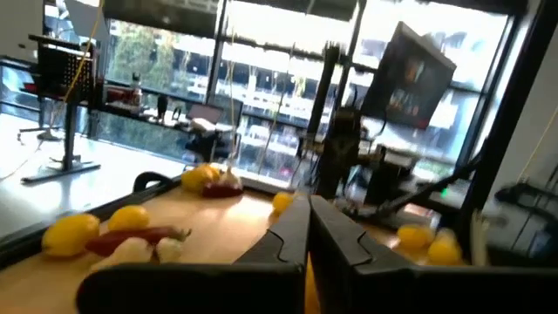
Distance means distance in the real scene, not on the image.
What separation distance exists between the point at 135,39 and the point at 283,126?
82.88 inches

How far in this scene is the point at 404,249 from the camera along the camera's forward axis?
638 millimetres

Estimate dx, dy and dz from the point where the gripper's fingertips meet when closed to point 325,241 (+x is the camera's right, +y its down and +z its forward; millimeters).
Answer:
(1, 2, -36)

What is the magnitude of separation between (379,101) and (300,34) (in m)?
2.547

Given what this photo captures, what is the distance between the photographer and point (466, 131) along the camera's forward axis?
3162mm

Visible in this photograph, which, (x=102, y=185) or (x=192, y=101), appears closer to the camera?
(x=102, y=185)

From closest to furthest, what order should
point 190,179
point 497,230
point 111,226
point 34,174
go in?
1. point 111,226
2. point 190,179
3. point 497,230
4. point 34,174

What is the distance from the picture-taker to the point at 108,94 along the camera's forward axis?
2.160m

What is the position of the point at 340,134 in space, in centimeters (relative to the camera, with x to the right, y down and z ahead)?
(12.7, -5.4, 61.0)

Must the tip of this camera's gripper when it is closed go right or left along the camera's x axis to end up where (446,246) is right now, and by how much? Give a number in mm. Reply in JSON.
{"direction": "right", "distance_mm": 349}

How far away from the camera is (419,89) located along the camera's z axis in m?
1.202

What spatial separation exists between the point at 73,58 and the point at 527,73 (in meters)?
2.471

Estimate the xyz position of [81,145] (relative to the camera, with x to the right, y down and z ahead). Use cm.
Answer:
(-247.2, -17.9, 346.3)

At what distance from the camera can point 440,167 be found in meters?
3.259

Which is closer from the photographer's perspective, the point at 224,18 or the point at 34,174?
the point at 34,174

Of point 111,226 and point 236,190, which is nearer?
point 111,226

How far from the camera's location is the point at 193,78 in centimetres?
346.2

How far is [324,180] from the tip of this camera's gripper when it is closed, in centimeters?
65.2

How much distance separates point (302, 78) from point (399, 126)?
2287 millimetres

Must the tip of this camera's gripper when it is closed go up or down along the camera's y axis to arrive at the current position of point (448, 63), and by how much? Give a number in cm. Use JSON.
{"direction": "up", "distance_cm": 45.5}

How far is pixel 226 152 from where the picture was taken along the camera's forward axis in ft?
9.310

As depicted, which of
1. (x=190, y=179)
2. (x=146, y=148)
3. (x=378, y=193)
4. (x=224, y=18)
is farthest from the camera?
(x=146, y=148)

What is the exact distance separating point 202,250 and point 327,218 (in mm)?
418

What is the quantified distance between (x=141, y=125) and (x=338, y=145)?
11.737ft

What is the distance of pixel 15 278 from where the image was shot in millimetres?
316

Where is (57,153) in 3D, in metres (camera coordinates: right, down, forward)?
(-2.359, -0.070, 2.953)

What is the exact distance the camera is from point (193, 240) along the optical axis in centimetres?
48.1
